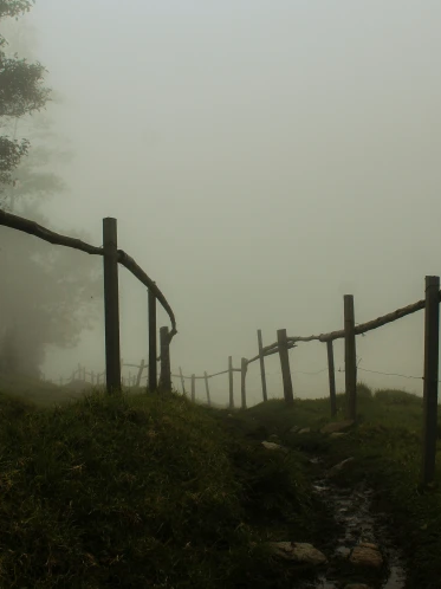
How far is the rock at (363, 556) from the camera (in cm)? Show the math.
Edges: (348, 556), (383, 556)
Real span ≈ 29.0 cm
Span in the image = 383 − 348 = 35 px
Focal length ≈ 560 px
Depth = focal length × real span ÷ span in the image = 560 × 29.0 ÷ 35 = 464.0 cm
